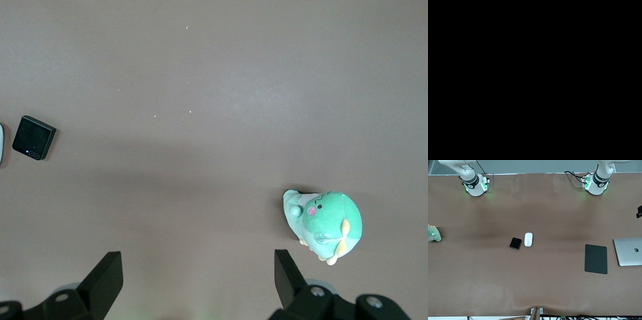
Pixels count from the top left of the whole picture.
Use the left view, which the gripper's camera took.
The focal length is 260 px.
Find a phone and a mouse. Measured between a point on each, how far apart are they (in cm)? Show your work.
Phone: at (34, 137), depth ≈ 58.3 cm
Mouse: at (1, 143), depth ≈ 59.1 cm
Offset across the image ≈ 8.1 cm
Depth offset = 59.1 - 58.3 = 0.8 cm
Straight-line distance = sqrt(offset across the image^2 + depth offset^2) = sqrt(8.1^2 + 0.8^2) = 8.1 cm
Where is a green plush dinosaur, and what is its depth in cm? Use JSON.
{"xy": [325, 223], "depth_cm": 45.5}
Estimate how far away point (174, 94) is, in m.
0.582
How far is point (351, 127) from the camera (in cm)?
59.2
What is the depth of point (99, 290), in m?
0.120
